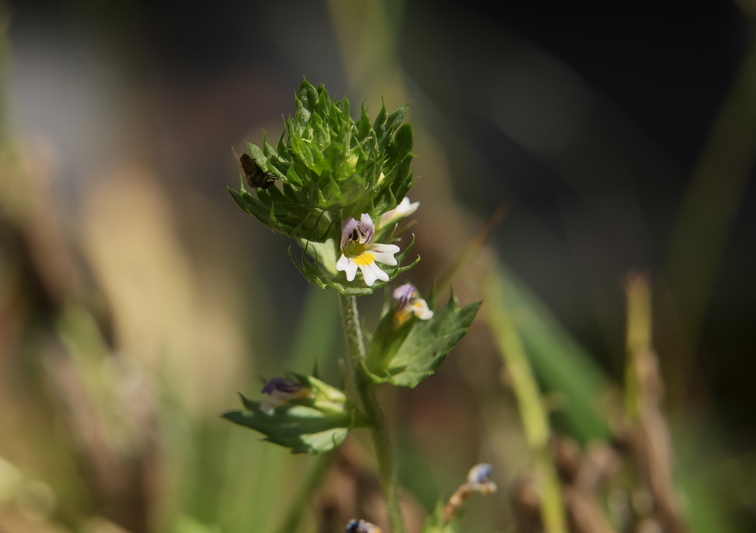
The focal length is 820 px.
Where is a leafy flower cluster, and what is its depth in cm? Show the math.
Position in the image: (332, 181)
Opposite edges: (309, 281), (348, 101)
Size in the image = √((348 - 309)² + (281 - 101)²) = 184 px
Real size ≈ 1.7 cm
Distance = focal length · real size / size in the image = 820 · 1.7 / 184 = 7.6 cm
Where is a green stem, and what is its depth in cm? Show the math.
Position in the image: (370, 411)
Opposite edges: (343, 295), (400, 531)
Size in the image = √((400 - 343)² + (531 - 295)²) = 243 px
Real size ≈ 2.2 cm
Distance = focal length · real size / size in the image = 820 · 2.2 / 243 = 7.4 cm
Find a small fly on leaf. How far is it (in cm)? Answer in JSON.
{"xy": [253, 171], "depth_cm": 7.3}
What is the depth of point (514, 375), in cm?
11.1
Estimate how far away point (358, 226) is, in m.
0.072
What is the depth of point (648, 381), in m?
0.107
